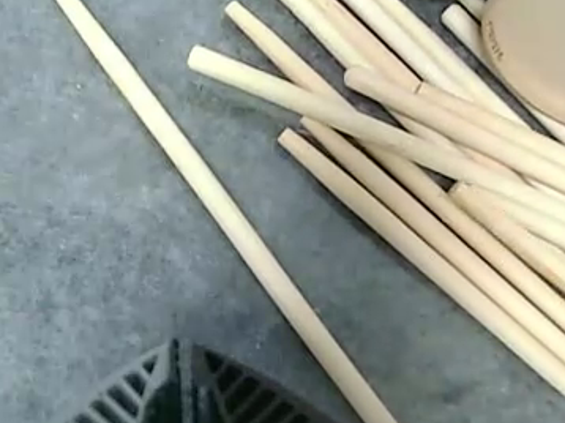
Compute the depth of the point at <212, 127> in camera coordinates. (in cm) Roughly 16.8 cm
Compute the depth of the point at <217, 422> in camera coordinates. (in cm) Roughly 10.7 cm
Compute the depth of the point at <338, 8> in camera coordinates. (in cm) Roughly 18.1 cm
Compute the depth of the point at <51, 57> in camera coordinates. (in cm) Roughly 16.3 cm
Compute the depth of the point at <392, 269> in camera coordinates. (in cm) Roughly 16.8 cm
Compute the depth of the point at <111, 130> in camera coordinates. (in cm) Roughly 16.2 cm
Along the viewing direction, how far away is the point at <501, 175>, in cm? Roughly 17.7 cm
How far are the point at <212, 127> and the point at <51, 57> from each other, in cm? Roughly 4.0 cm
